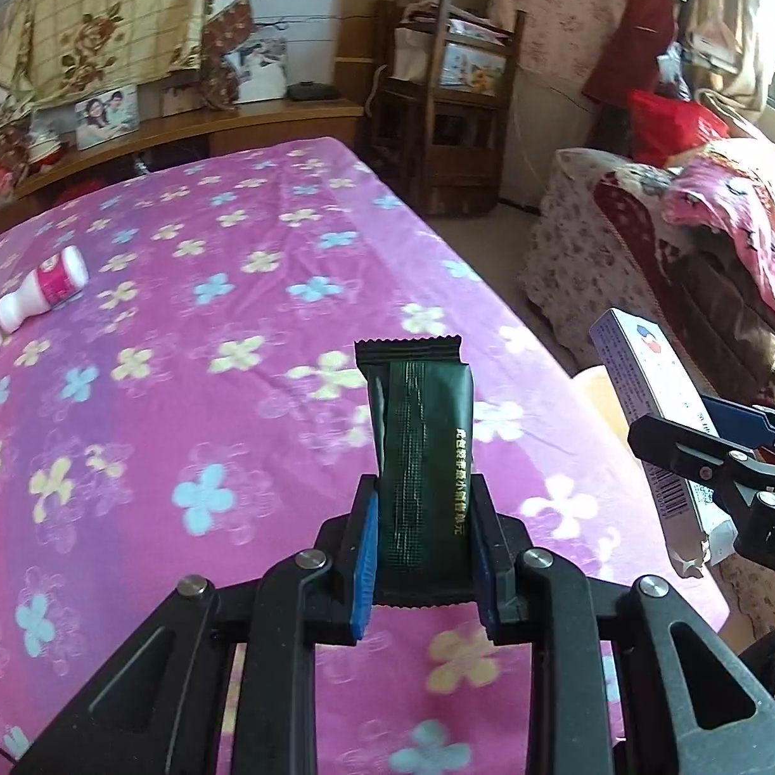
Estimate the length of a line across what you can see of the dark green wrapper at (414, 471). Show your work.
True size ≈ 2.7 cm
Endpoints: (378, 474), (471, 468)
Apparent size = √((471 − 378)² + (474 − 468)²) = 93 px
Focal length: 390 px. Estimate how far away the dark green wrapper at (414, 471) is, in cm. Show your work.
Depth = focal length × true size ÷ apparent size = 390 × 2.7 ÷ 93 = 11.3 cm
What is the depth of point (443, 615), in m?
0.17
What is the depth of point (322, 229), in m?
0.39
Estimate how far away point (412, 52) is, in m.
1.05
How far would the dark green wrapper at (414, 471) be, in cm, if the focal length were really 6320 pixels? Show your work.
Depth = focal length × true size ÷ apparent size = 6320 × 2.7 ÷ 93 = 183.5 cm
